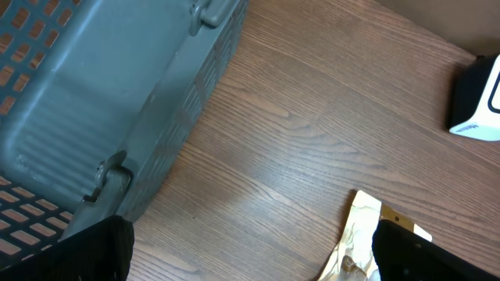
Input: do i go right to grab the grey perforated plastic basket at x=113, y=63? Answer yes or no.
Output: No
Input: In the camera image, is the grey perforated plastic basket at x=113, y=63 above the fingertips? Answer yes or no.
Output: Yes
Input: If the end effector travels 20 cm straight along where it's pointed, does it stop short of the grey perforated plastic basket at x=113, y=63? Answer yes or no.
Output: Yes
